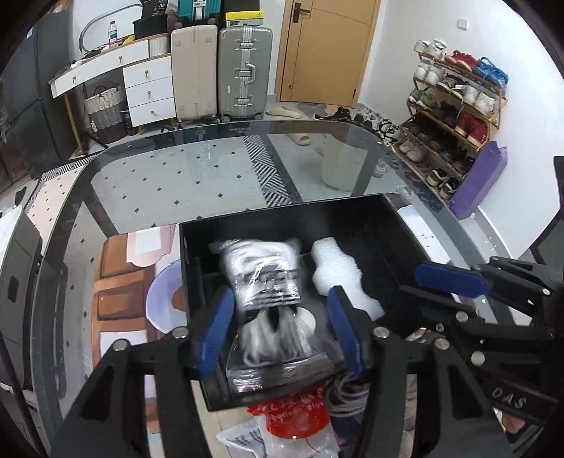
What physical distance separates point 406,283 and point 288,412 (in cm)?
13.8

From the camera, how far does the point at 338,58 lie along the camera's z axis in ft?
5.046

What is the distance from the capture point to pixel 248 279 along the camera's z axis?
0.479ft

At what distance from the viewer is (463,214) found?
97.2cm

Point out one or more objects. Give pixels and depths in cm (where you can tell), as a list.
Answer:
- black box (387, 218): 17.8 cm
- glass bench (176, 175)
- bagged white laces (261, 278)

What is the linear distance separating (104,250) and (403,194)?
45.6cm

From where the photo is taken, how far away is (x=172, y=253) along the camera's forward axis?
0.204 m

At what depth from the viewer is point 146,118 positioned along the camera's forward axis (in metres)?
1.153

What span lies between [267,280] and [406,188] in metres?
0.341

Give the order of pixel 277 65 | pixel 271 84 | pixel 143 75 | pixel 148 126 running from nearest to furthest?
pixel 143 75
pixel 148 126
pixel 277 65
pixel 271 84

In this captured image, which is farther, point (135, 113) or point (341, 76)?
point (341, 76)

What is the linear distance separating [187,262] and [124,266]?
0.120 metres

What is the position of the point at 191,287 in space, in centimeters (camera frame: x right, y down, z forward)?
(-5.5, 3.3, 12.2)

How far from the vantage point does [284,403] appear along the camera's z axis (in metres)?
0.108

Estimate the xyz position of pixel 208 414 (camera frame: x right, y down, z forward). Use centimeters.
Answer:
(-5.6, 13.8, 11.6)

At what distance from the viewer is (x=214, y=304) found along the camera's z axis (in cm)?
9.6

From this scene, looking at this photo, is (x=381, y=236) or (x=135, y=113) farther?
(x=135, y=113)

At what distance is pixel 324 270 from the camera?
185mm
